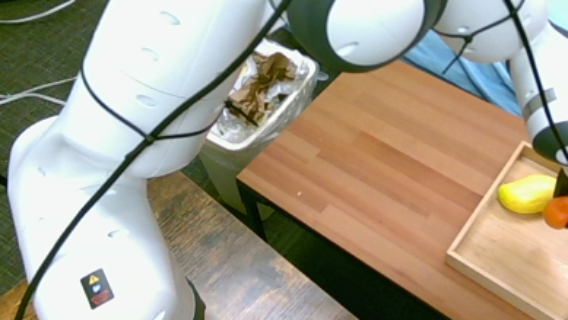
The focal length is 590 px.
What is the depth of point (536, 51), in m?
0.56
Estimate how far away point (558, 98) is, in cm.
70.9
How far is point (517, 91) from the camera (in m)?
0.77
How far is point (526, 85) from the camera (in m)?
0.75
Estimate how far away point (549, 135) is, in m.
0.70
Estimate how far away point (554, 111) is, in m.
0.70
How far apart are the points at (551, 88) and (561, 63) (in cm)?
4.0
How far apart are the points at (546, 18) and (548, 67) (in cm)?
21.1
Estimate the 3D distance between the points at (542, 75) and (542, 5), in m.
0.22
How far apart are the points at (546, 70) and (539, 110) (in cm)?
5.4
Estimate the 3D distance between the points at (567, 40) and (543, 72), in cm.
6.6
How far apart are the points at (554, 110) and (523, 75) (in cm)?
7.4
